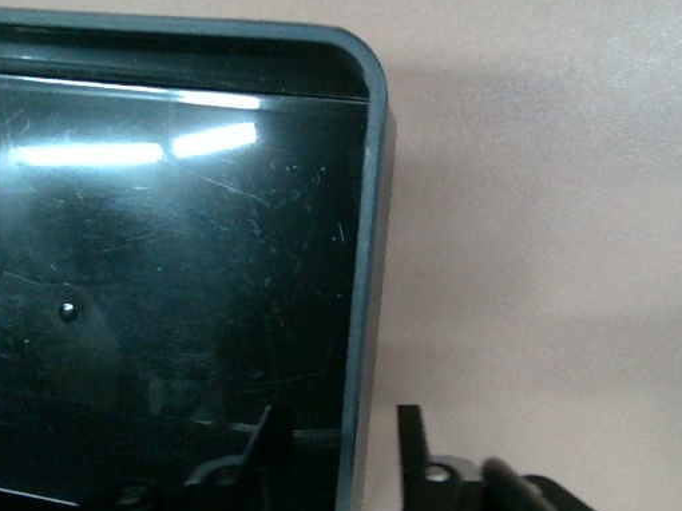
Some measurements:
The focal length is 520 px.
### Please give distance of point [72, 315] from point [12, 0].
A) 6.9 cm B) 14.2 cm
B)

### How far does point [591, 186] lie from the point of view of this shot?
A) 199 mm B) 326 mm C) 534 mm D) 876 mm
A)

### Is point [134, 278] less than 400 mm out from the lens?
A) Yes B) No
A)

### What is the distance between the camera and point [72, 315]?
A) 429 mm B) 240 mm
B)

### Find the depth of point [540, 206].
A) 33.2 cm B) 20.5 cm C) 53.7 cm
B)

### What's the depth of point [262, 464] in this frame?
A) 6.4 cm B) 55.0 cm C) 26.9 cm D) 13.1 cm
D)

